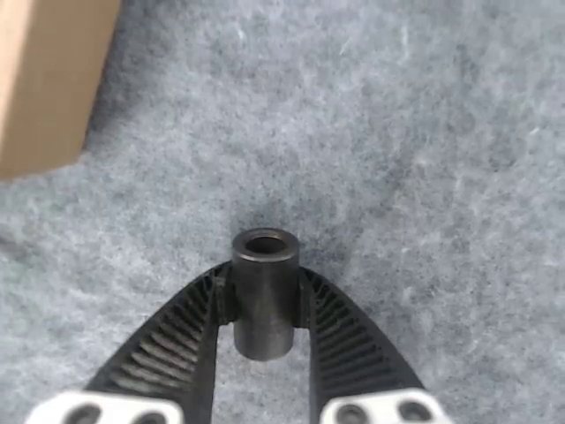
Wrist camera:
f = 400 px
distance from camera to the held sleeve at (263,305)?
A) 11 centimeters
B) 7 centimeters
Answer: A
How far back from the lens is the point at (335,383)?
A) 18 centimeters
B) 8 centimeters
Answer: B
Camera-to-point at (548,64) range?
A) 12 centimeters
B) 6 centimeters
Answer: A
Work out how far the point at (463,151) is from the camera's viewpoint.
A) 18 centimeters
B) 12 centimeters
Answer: B
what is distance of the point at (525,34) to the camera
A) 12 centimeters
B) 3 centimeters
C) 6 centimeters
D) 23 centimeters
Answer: A
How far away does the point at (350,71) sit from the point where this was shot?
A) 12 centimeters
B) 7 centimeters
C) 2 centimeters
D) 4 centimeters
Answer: A
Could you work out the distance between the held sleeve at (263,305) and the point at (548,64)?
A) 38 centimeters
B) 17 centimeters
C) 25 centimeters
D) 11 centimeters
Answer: D
